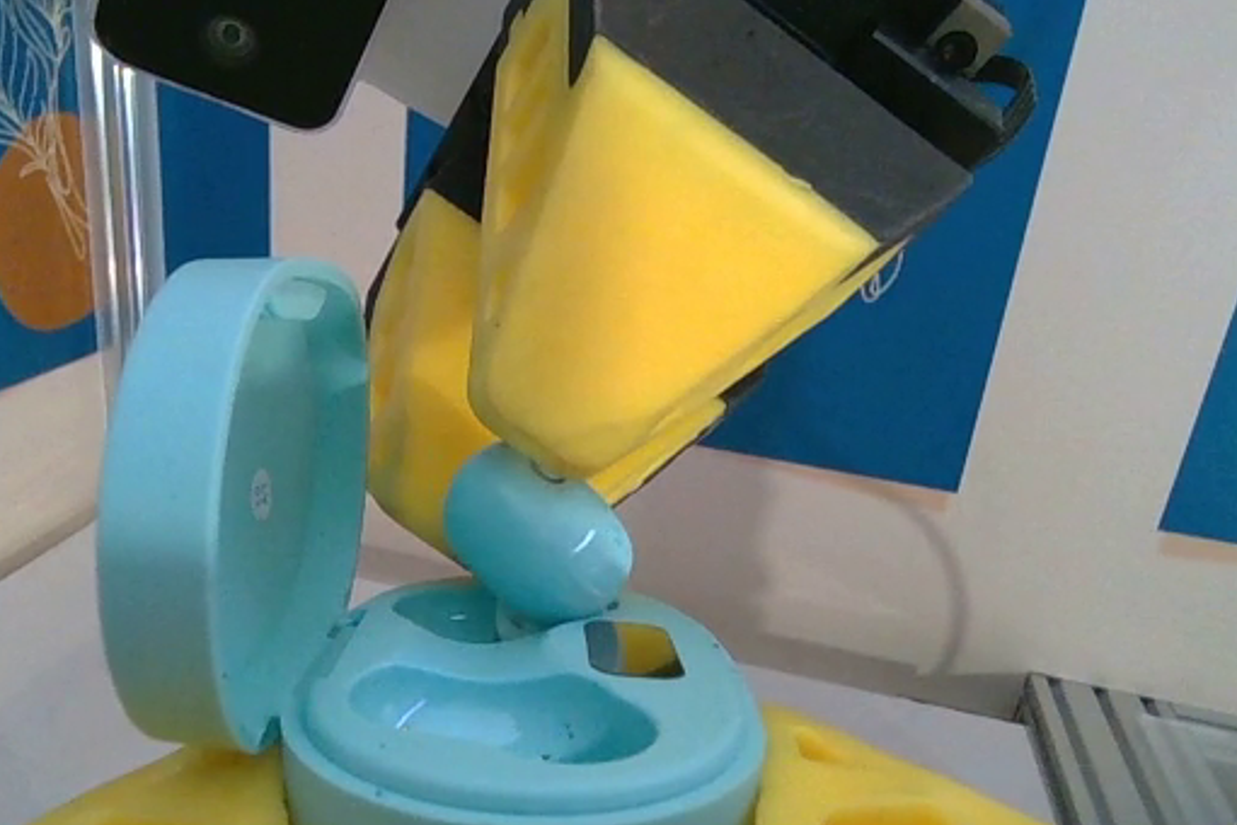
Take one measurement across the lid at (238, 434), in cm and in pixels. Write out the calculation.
Physical span ~ 3.6 cm
Edges: (208, 742), (256, 258)
Apparent span = sqrt((256 - 208)**2 + (742 - 258)**2) = 486 px
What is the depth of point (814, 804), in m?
0.069
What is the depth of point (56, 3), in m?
0.680
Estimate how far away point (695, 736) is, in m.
0.070
